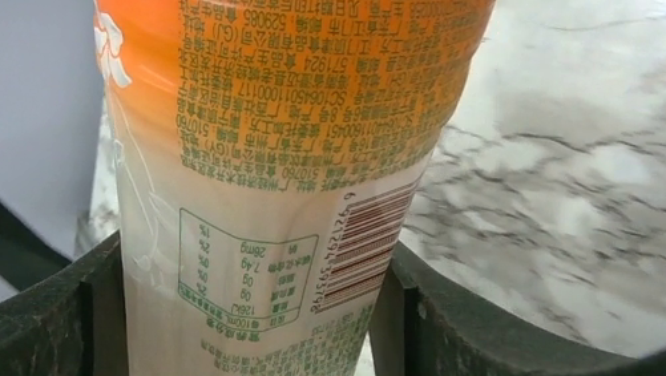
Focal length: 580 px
Prompt: Would the spot at pixel column 91, row 39 be more than 20 inches from the camera in this shot? Return a boolean.
Response: True

Prompt: What distance separates the spot at pixel column 190, row 267 from the camera (inches)? A rough figure will do.
Response: Roughly 4 inches

Prompt: Give the depth of the spot at pixel column 653, row 87 relative to the camera. Report lengths in inches. A rough figure will do.
Response: Roughly 8 inches

Prompt: How far does the spot at pixel column 628, row 130 lie from the point of view of this shot (inches)? A rough figure will do.
Response: Roughly 9 inches

